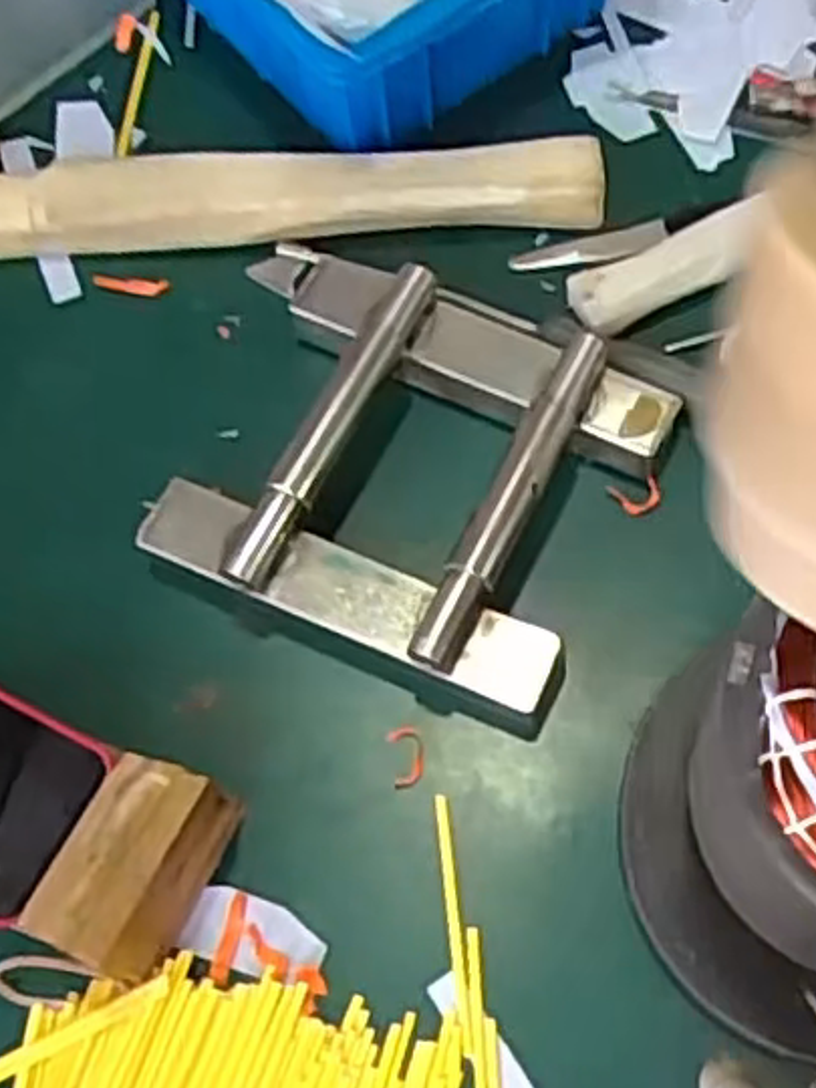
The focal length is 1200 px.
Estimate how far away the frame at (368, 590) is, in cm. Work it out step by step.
Edge pixels: (246, 273), (659, 464)
Actual span ≈ 21.2 cm
Span in pixels = √((659 - 246)² + (464 - 273)²) = 455 px
Depth = focal length × actual span / span in pixels = 1200 × 21.2 / 455 = 55.9 cm
